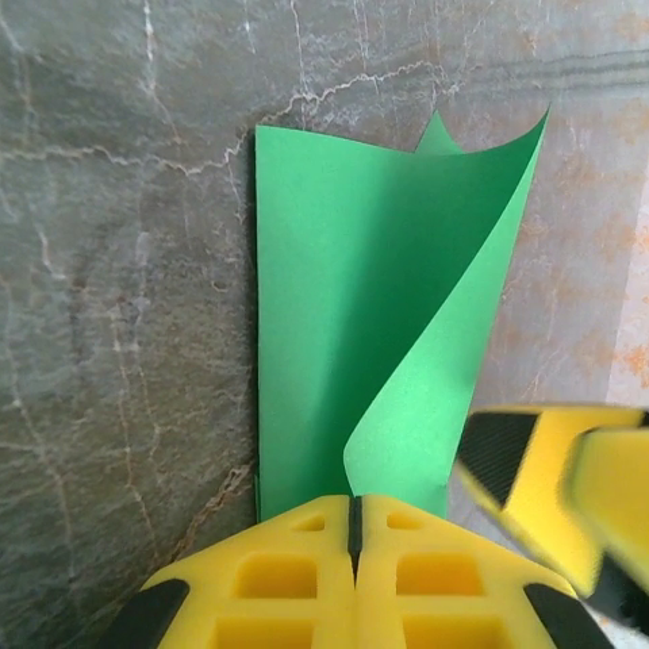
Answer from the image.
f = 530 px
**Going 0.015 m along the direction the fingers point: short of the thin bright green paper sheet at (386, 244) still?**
yes

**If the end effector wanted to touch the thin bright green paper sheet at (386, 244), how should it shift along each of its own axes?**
0.006 m right; 0.042 m up; 0.030 m forward

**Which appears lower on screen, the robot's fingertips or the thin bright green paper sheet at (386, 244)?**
the robot's fingertips

